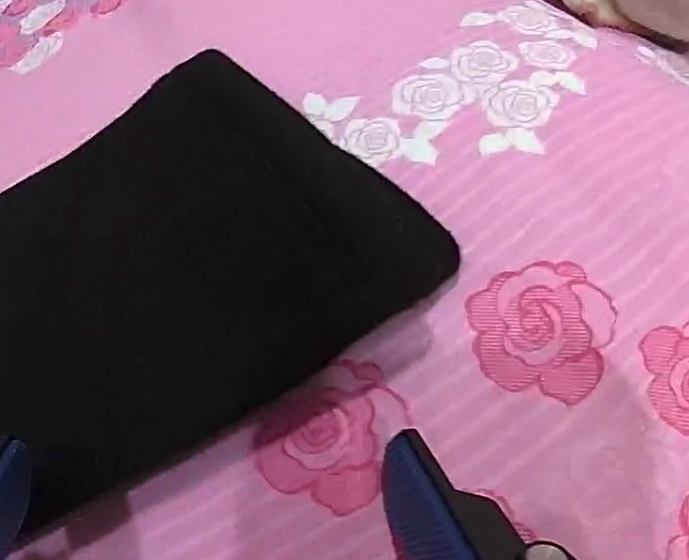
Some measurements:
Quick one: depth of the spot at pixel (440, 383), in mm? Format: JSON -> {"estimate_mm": 133}
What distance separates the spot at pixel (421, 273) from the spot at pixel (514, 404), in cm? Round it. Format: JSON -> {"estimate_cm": 4}
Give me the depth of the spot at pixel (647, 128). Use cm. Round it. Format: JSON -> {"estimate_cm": 17}
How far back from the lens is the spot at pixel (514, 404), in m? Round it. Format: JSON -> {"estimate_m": 0.13}
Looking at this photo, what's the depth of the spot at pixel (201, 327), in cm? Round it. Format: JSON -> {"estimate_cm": 15}
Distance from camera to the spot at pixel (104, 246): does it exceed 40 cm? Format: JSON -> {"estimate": false}
